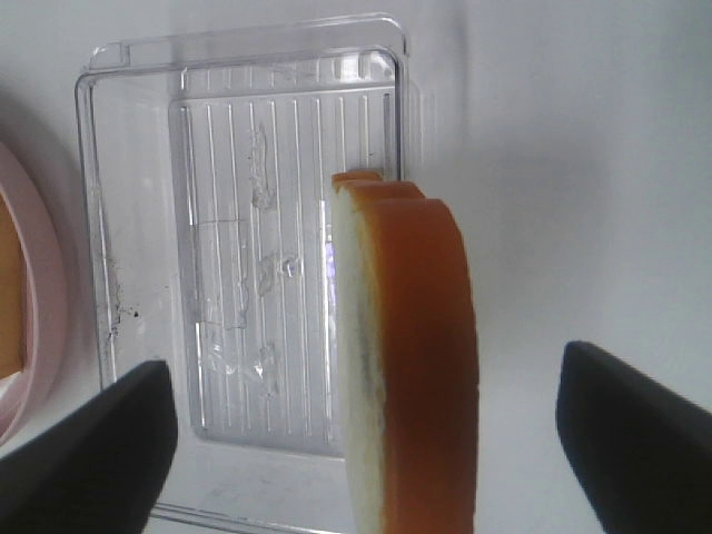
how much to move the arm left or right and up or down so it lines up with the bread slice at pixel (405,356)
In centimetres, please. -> 0.9 cm right and 1.3 cm up
